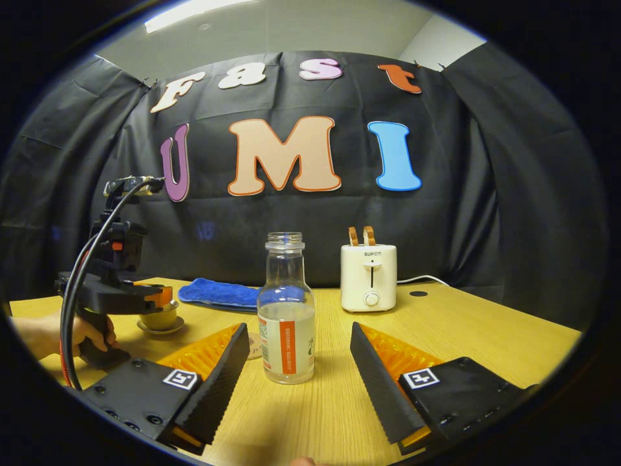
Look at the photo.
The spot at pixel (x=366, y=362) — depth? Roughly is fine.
It's 9 centimetres away.

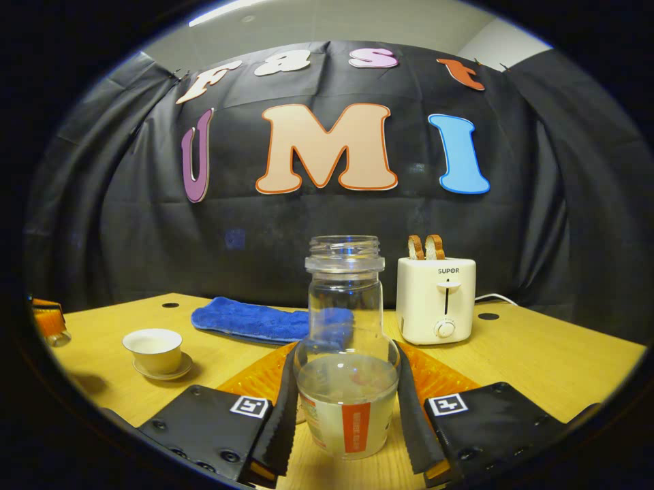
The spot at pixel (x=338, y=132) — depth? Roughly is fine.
It's 47 centimetres away.

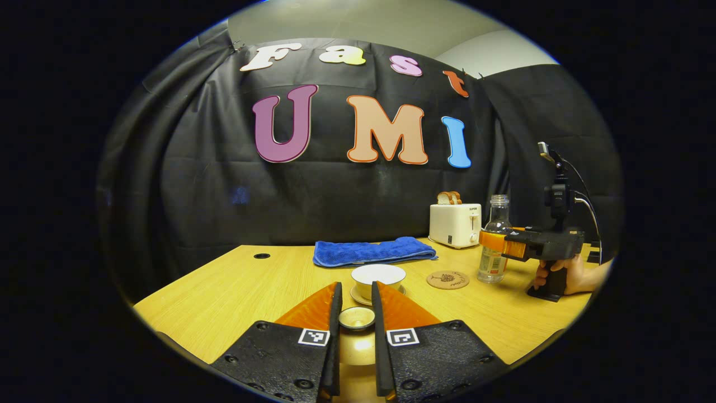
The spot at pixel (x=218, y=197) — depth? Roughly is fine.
It's 50 centimetres away.

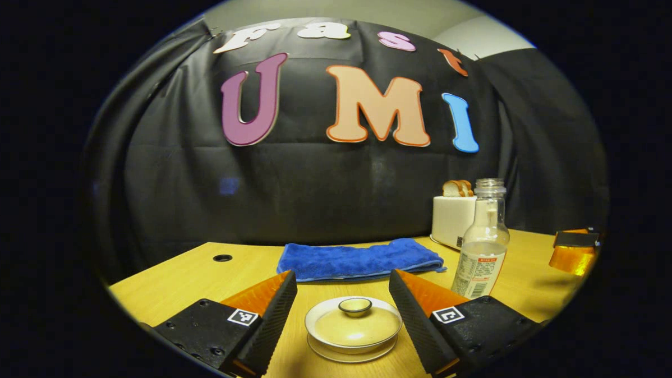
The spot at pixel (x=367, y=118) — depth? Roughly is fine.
It's 46 centimetres away.

